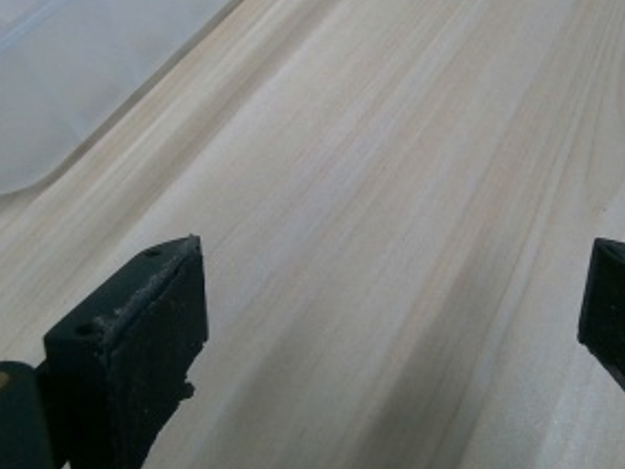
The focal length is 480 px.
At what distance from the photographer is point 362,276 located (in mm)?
139

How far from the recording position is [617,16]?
0.189 m

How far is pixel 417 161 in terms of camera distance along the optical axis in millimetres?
156

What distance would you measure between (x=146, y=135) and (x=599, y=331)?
0.464 feet

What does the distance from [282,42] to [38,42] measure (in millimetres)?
87

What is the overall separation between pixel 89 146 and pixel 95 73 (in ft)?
0.095

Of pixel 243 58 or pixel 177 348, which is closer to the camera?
pixel 177 348

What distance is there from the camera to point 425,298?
136 millimetres

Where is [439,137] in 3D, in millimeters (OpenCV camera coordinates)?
(44, -33, 161)

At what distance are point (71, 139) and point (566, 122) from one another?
16.4 cm

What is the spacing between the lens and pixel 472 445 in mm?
118

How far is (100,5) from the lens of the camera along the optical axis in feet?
0.409

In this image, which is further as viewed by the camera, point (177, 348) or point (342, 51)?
point (342, 51)

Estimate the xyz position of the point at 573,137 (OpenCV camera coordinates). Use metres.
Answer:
(0.092, -0.034, 0.161)

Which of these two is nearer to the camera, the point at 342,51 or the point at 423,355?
the point at 423,355

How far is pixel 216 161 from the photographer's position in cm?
15.6

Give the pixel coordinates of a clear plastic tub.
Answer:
[27, 69]

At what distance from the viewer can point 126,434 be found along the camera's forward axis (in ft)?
0.225
